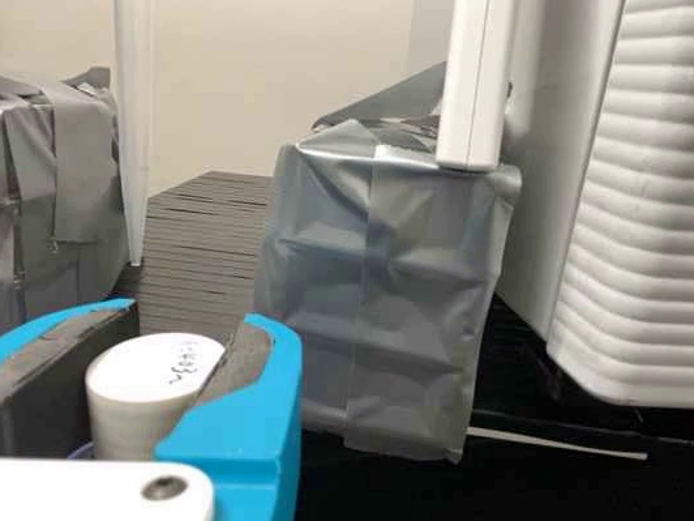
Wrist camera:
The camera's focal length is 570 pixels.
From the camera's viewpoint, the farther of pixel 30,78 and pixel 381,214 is pixel 30,78.
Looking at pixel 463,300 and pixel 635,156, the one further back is pixel 463,300.
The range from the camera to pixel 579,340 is 199 mm.
